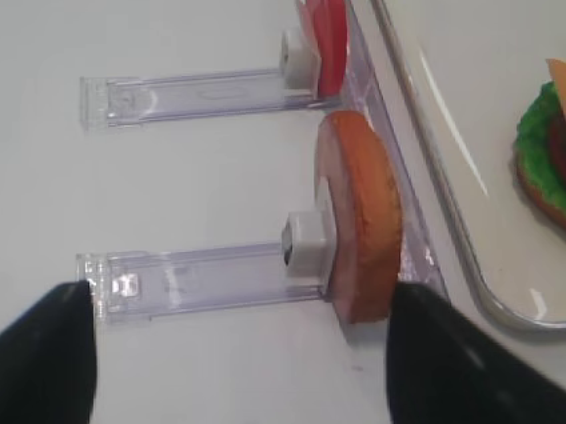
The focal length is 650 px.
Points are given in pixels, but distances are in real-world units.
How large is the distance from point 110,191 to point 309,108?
0.438 feet

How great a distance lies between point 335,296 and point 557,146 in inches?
5.89

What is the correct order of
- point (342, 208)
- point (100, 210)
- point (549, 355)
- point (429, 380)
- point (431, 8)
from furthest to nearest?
point (431, 8) > point (100, 210) > point (549, 355) > point (342, 208) > point (429, 380)

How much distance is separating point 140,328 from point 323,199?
0.12m

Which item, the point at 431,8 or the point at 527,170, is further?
the point at 431,8

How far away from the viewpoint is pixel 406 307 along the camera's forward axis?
0.11m

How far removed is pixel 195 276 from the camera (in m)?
0.35

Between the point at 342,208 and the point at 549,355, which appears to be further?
the point at 549,355

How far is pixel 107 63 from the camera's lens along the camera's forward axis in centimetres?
43.2

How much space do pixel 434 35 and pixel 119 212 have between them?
0.789 ft

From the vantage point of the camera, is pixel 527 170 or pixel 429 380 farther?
pixel 527 170

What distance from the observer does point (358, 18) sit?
1.477ft

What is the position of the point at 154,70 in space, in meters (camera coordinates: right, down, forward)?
(-0.087, -0.096, 0.430)

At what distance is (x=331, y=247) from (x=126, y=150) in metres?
0.16

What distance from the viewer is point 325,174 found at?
30.6 cm

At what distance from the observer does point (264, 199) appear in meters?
0.38

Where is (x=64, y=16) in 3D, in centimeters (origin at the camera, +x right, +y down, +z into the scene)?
(-15.8, -14.1, 45.5)

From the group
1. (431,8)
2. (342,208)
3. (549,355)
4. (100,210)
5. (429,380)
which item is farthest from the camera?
(431,8)

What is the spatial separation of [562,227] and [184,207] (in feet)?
0.67

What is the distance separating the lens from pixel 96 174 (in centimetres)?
38.6

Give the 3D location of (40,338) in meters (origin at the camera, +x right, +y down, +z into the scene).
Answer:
(-0.034, 0.018, 0.093)

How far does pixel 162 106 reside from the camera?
0.41 meters

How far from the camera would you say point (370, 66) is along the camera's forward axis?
0.41 m
